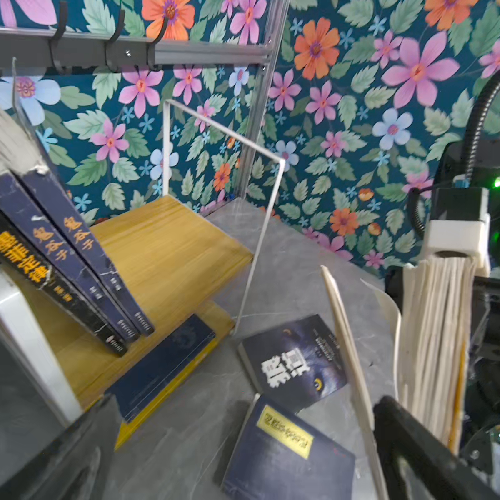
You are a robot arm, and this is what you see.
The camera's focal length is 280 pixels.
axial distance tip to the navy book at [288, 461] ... 17.8 cm.
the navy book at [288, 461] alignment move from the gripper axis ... Right 5.6 cm, then down 36.3 cm.
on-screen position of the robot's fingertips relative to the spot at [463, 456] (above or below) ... Above.
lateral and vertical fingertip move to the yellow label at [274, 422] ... Right 3.7 cm, then down 33.6 cm.
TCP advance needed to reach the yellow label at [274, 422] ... 21.7 cm.
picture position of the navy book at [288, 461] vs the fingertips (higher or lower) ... Lower.
